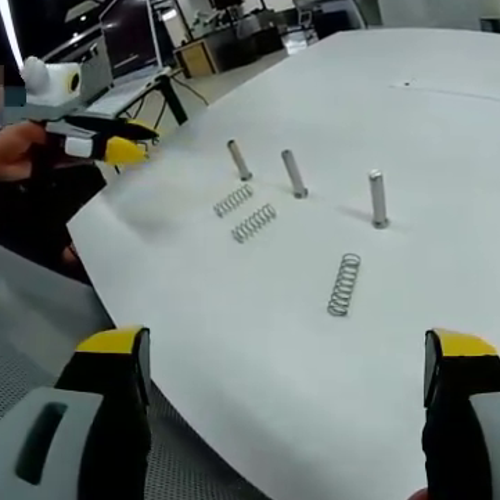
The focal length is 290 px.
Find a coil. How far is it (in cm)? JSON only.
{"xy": [237, 197], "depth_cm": 37.1}
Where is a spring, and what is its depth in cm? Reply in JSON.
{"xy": [345, 283], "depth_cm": 23.3}
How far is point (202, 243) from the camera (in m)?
0.328
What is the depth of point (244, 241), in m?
0.309
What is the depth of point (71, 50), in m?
4.225
